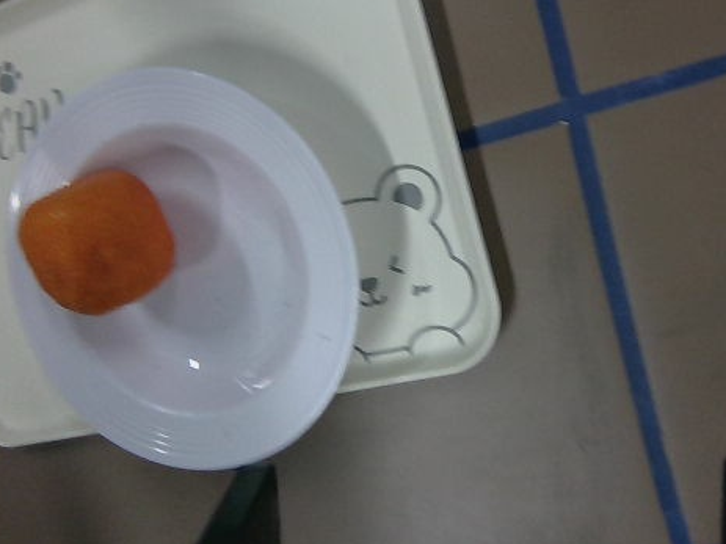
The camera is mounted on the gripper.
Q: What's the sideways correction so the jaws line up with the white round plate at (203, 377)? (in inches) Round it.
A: 6 inches to the left
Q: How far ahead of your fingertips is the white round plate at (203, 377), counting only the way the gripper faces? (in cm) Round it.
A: ~27 centimeters
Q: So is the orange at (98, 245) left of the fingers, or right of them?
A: Left
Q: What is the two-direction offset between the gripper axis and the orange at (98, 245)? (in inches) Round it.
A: 7 inches to the left, then 1 inch up
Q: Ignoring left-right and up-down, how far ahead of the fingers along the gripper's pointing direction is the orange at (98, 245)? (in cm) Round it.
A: ~21 centimeters
